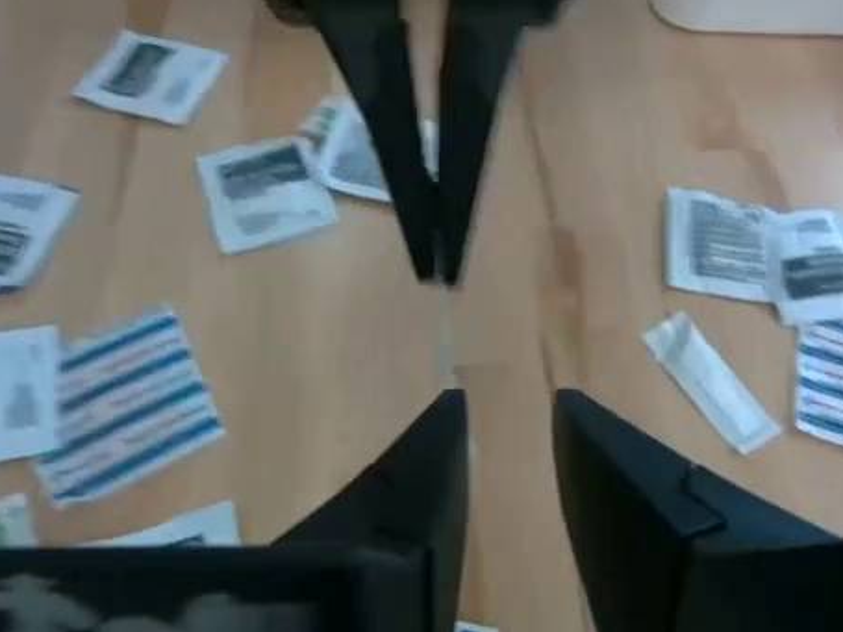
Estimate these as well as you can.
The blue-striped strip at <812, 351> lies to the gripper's right.
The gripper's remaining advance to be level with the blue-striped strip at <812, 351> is 0.134 metres.
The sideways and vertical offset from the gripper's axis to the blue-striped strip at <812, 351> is 0.133 metres to the right and 0.044 metres down.
